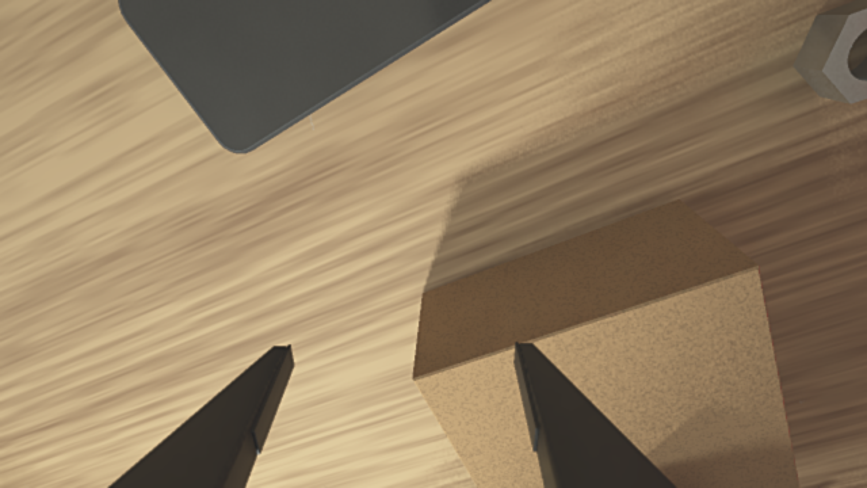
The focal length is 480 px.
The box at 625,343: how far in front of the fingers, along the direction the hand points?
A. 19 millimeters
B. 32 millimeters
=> B
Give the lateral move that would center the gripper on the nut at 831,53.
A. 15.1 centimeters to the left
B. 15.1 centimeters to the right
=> B
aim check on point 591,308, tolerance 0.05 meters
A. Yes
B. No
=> B
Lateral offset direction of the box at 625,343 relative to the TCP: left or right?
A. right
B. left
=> A
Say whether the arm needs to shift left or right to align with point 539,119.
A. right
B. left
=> A
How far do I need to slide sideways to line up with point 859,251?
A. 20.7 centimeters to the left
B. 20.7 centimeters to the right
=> B
